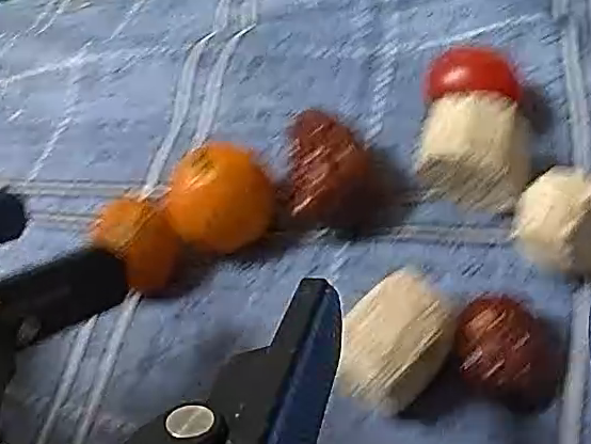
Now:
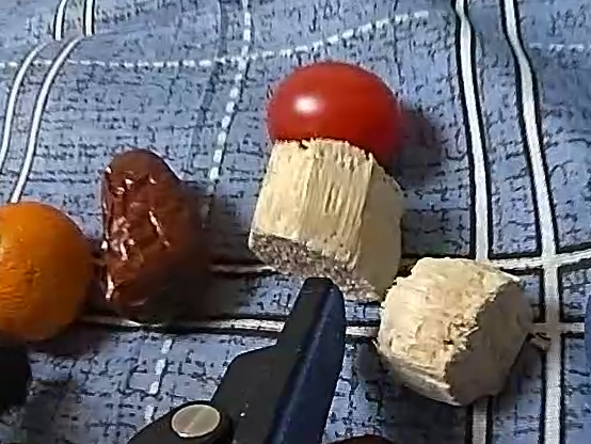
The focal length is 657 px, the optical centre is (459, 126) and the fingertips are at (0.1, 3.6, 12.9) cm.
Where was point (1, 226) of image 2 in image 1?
[212, 157]
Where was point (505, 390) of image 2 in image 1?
out of view
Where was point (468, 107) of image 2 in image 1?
[571, 83]
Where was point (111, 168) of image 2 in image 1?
[294, 123]
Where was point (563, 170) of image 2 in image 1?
out of view
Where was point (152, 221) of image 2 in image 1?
[334, 159]
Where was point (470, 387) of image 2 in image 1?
[580, 261]
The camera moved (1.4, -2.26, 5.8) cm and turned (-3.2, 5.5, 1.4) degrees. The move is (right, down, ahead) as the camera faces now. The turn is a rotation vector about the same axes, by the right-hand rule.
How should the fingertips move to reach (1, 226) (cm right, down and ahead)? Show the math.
Same point in image 1: (212, 157)
Lens distortion: too large to triangulate
Estimated depth: about 12.7 cm
Right of the camera: about -10.9 cm
Down from the camera: about 2.4 cm
From the fingertips = (right, down, depth) - fingertips = (-10.9, 2.4, 12.7) - (0.1, 3.6, 12.9) = (-11.0, -1.2, -0.2) cm
If I closed now, would that point be between the fingertips? no
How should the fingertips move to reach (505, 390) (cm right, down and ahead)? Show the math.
Same point in image 1: out of view, so can't triangulate
Estimated depth: about 12.1 cm
Right of the camera: about 0.9 cm
Down from the camera: about 5.1 cm
From the fingertips = (right, down, depth) - fingertips = (0.9, 5.1, 12.1) - (0.1, 3.6, 12.9) = (0.8, 1.5, -0.8) cm
If I closed now, would that point be between the fingertips? maybe
